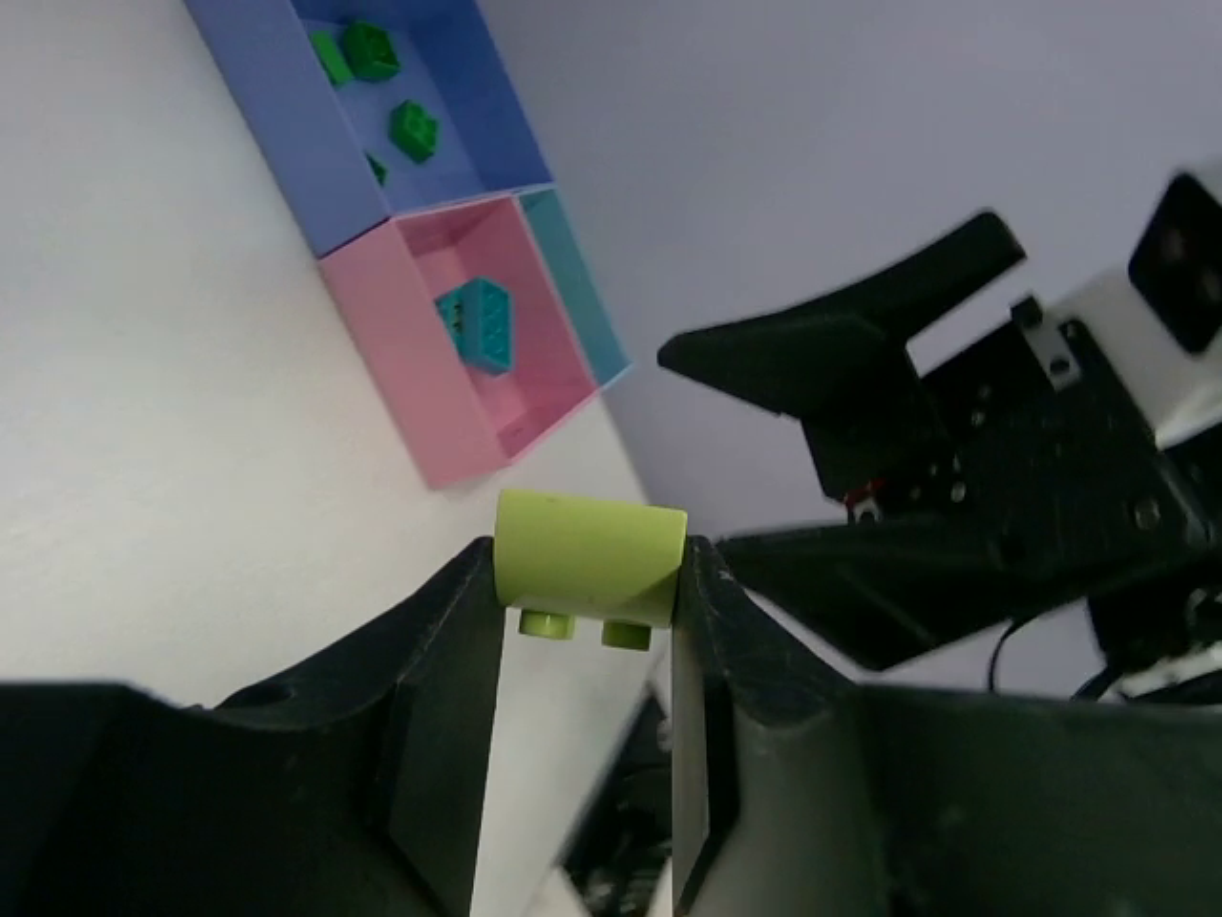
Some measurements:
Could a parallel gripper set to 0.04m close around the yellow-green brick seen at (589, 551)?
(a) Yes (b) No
a
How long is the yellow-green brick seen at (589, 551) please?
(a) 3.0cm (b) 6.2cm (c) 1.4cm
a
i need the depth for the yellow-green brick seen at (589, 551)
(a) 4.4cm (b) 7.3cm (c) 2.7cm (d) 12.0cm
d
